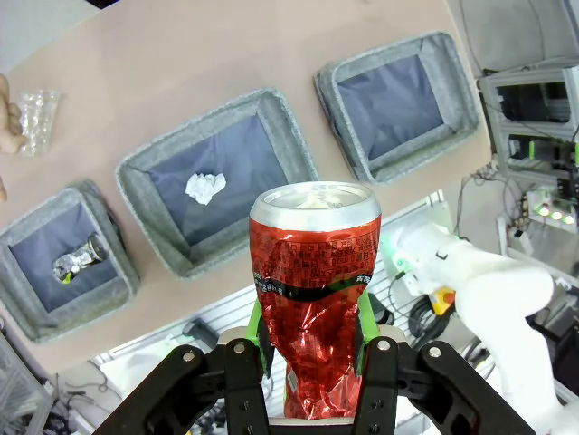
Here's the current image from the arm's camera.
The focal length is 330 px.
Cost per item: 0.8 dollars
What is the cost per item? The cost per item is 0.8 dollars.
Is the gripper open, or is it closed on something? Closed on an object
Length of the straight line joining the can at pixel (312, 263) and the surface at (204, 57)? The vector from the can at pixel (312, 263) to the surface at (204, 57) has a length of 0.515 m.
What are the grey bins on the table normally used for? Storing or sorting items
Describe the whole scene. A black gripper with green fingertips holds a crushed red can above a pale tan table. Three grey fabric-lined bins sit on the table, one with a crumpled white item, one with a dark crumpled can-like item and one empty. A white robot arm, cables and metal frames are visible around the table.
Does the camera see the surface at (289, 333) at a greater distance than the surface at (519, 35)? No
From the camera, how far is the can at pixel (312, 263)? By my estimate, the can at pixel (312, 263) is 0.111 m from the camera.
